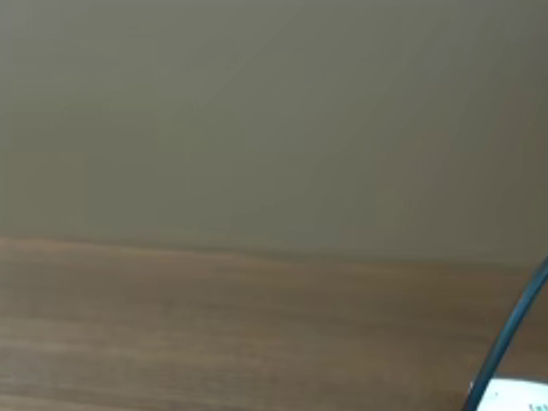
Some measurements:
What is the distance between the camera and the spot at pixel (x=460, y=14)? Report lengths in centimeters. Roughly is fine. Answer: Depth: 58 centimeters.
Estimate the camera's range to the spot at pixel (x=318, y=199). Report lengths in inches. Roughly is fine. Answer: The spot at pixel (x=318, y=199) sits about 25 inches away.
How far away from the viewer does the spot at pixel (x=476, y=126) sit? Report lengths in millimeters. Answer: Somewhere near 615 millimeters.
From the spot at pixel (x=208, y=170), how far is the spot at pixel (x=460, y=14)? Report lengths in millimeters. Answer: Close to 220 millimeters.
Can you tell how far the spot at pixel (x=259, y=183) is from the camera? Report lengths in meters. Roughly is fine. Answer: I'd say 0.63 meters.
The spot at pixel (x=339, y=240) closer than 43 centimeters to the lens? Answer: No.
